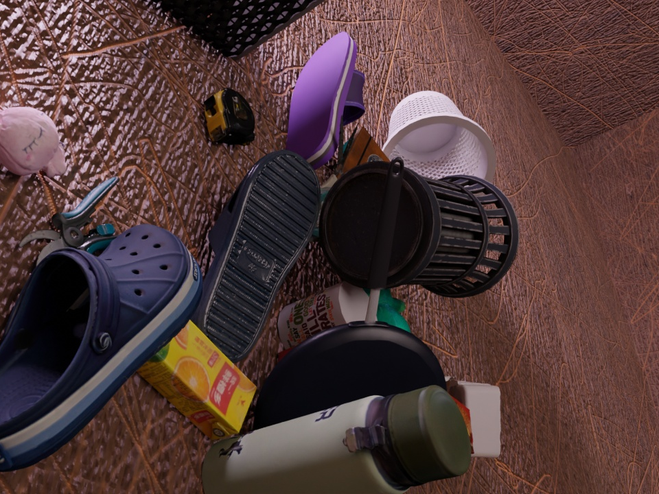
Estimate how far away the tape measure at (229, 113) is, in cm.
80.1
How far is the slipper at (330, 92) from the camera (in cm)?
96.3
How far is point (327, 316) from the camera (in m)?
0.71
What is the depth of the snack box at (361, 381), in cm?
72.4
